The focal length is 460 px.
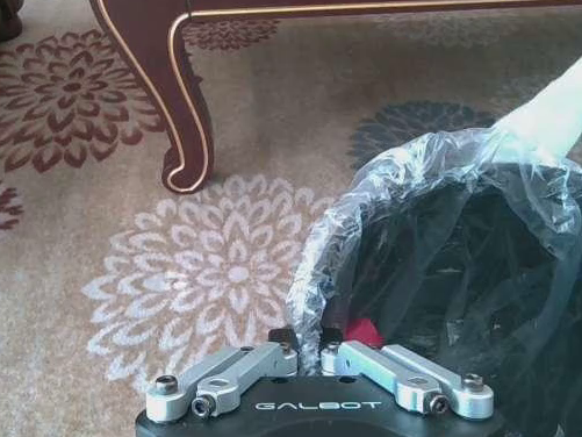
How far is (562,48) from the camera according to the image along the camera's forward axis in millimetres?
1219

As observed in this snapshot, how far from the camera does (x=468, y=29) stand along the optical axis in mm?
1290

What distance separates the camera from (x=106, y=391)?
0.574m

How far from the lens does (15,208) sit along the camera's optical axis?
31.26 inches

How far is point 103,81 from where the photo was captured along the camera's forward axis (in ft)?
3.549

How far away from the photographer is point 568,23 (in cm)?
132.1

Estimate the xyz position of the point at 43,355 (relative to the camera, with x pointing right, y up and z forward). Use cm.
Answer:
(-33.8, -18.7, 60.7)

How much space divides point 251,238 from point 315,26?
2.609 ft

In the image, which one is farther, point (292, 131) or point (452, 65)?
point (452, 65)

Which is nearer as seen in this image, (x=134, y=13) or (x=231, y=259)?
(x=134, y=13)

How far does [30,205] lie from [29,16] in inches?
32.30

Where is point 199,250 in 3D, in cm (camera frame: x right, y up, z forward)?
(-14.9, -5.2, 73.7)

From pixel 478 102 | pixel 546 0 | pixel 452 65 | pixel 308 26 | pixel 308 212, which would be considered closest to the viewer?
pixel 546 0

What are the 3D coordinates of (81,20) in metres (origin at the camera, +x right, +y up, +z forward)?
(-0.602, 0.570, 1.308)

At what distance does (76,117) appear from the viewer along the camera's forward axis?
0.982 m

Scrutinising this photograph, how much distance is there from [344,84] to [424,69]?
0.708ft

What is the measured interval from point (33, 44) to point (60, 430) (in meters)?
1.063

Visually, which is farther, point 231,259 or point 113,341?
point 231,259

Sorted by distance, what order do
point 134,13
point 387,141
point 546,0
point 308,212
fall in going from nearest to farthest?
point 134,13
point 546,0
point 308,212
point 387,141

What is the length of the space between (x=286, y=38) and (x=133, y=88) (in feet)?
1.434

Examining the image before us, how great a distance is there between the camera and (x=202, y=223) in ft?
2.551

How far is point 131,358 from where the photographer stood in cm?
60.5

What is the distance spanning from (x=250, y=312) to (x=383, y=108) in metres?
0.585
